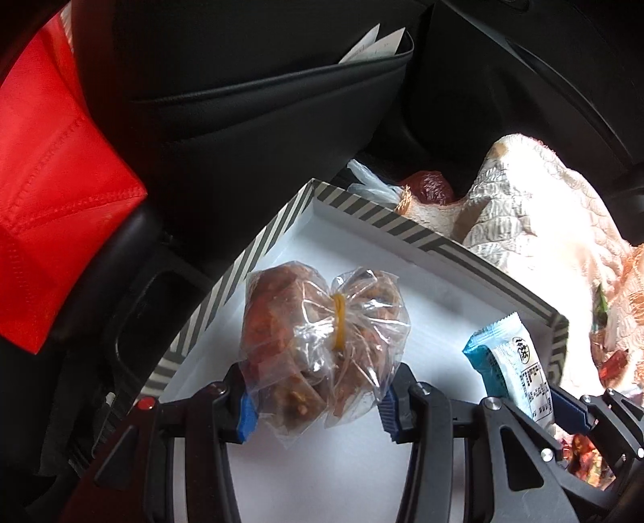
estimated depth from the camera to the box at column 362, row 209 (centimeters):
16.1
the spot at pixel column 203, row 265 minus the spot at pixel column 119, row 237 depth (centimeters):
4.2
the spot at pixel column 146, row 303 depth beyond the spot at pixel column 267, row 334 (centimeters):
7.2
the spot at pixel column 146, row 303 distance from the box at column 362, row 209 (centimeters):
16.9
